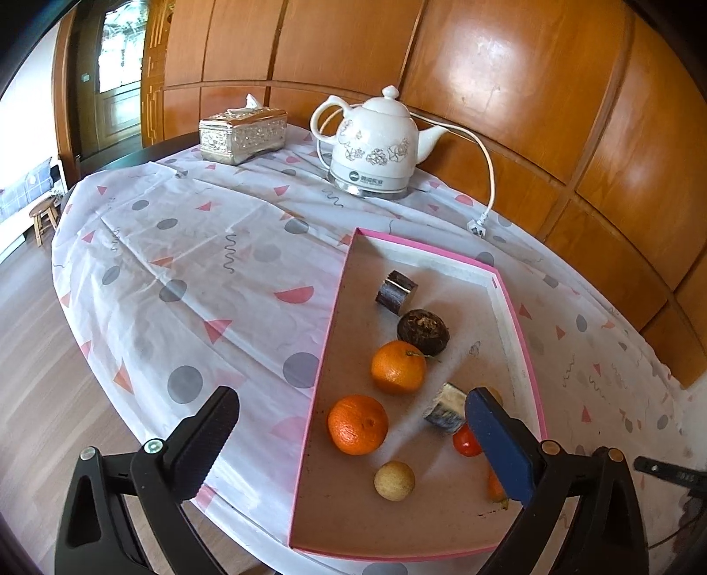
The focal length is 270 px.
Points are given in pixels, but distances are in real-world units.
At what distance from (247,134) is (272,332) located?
450mm

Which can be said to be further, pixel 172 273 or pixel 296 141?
pixel 296 141

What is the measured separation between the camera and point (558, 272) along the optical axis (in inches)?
16.38

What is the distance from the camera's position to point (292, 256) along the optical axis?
29.8 cm

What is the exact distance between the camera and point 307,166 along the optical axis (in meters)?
0.484

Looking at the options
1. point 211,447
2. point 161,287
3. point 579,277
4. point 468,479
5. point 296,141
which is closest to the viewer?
point 211,447

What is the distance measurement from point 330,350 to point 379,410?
0.075 meters

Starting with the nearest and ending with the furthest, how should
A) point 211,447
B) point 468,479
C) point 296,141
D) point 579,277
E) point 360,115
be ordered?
1. point 211,447
2. point 468,479
3. point 360,115
4. point 579,277
5. point 296,141

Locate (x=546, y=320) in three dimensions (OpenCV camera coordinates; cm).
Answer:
(29.1, 1.9, 33.0)

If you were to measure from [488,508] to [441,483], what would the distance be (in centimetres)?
5.0

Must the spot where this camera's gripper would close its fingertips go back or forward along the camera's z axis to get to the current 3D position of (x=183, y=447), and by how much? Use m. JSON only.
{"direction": "back", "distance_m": 0.068}

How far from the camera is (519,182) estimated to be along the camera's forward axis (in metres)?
0.418

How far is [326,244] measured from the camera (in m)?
0.324

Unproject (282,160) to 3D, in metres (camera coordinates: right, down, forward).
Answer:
(-0.143, -0.306, 0.493)

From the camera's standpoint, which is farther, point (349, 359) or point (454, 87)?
point (454, 87)

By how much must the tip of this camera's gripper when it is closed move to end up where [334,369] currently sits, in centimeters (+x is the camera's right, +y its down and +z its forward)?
(-1.3, 1.4, 7.9)

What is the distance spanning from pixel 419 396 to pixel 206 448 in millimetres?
172

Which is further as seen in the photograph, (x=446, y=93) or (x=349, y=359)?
(x=446, y=93)

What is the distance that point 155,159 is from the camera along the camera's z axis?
1.506 feet

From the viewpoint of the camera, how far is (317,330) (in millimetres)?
235

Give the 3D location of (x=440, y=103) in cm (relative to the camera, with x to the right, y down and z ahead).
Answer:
(17.7, -40.6, 40.6)

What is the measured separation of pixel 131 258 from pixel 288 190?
260 millimetres

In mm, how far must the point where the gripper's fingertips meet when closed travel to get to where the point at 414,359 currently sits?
74

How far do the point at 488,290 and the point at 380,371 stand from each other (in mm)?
215

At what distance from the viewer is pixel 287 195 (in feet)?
1.297

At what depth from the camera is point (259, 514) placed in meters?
0.136

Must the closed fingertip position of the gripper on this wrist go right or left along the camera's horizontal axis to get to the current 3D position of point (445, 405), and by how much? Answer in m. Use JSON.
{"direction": "right", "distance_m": 0.065}
